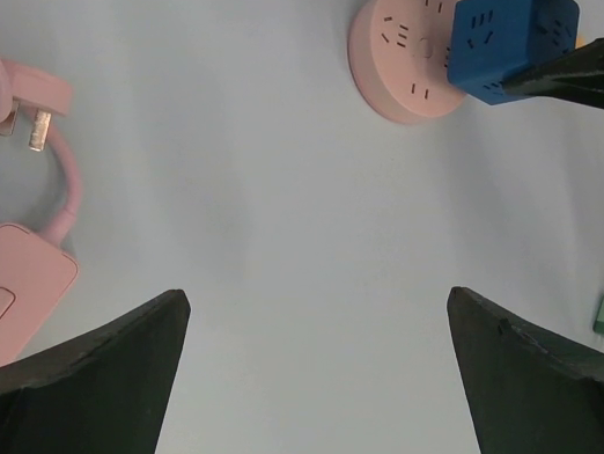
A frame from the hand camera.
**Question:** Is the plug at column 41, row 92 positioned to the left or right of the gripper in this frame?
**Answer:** Looks like left.

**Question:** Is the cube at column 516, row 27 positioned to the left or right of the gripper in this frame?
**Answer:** Looks like right.

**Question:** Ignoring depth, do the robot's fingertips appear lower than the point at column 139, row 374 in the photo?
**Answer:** No.

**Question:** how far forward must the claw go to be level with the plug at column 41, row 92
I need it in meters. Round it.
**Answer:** Around 0.11 m forward.

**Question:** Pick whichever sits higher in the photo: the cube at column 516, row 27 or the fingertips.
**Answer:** In the photo, the cube at column 516, row 27 appears higher than the fingertips.

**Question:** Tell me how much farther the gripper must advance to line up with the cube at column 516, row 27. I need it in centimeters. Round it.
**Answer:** 20 cm from the fingertips.

